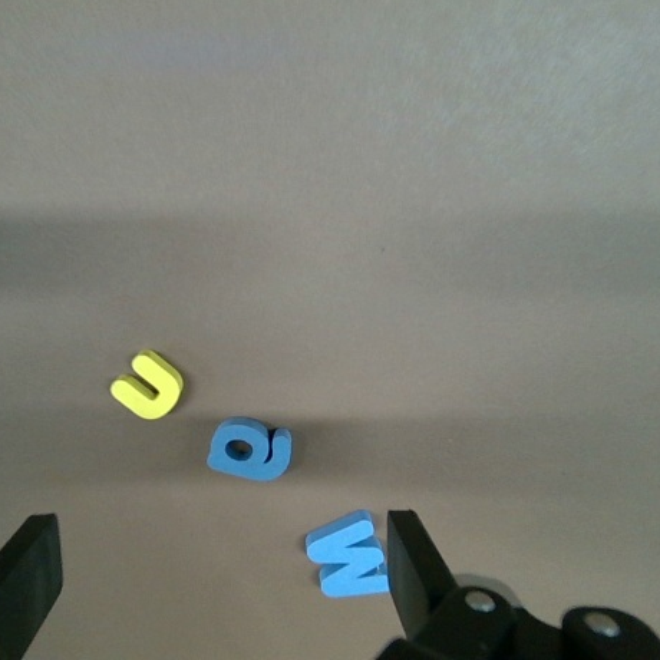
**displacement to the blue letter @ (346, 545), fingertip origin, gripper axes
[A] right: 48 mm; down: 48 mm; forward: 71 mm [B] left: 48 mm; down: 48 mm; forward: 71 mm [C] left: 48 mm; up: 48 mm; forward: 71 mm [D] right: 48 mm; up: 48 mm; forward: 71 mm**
[A] right: 48 mm; down: 48 mm; forward: 71 mm

